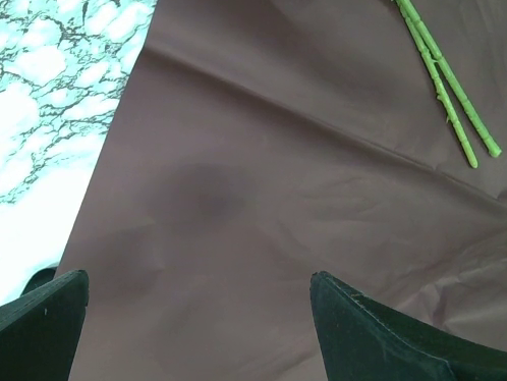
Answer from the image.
Question: What lateral offset do the fingertips have to make up to be aligned with the long green stem at [493, 149] in m?
Answer: Around 0.221 m right.

Question: Please estimate how far the long green stem at [493, 149] lies ahead of the gripper tips along its pointing axis. Use m.
Answer: 0.161 m.

